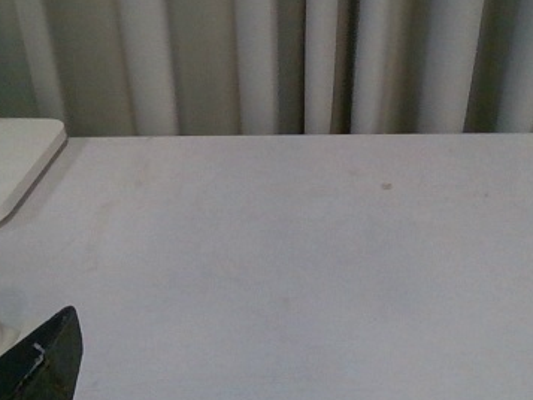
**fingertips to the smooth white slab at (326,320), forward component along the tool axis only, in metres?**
The smooth white slab at (326,320): 0.181m.

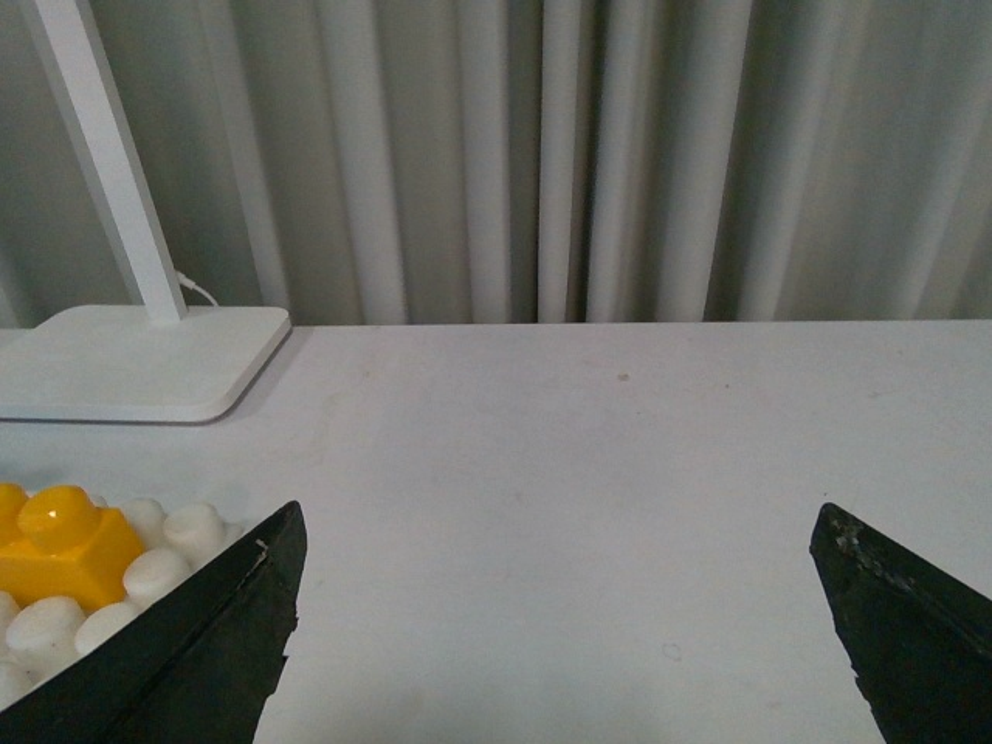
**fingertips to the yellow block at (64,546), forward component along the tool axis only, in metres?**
The yellow block at (64,546): 0.108m.

